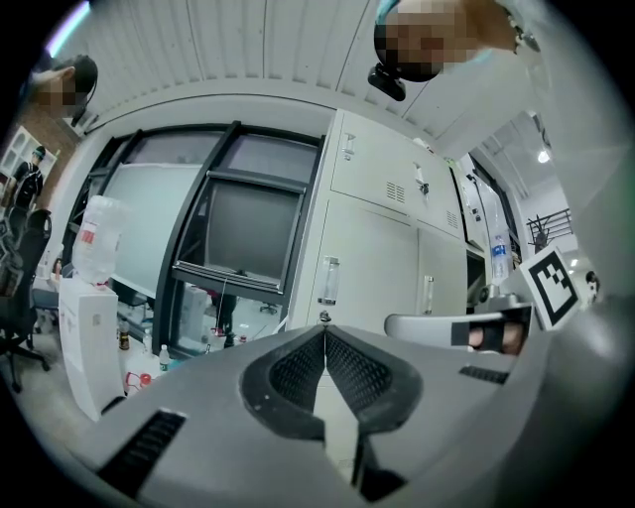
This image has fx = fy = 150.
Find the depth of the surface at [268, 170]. About 1238 mm
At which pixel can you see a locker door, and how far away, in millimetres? [362, 268], 345 mm
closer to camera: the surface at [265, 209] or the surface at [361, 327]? The surface at [361, 327]
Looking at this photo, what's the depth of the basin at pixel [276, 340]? Basin not visible
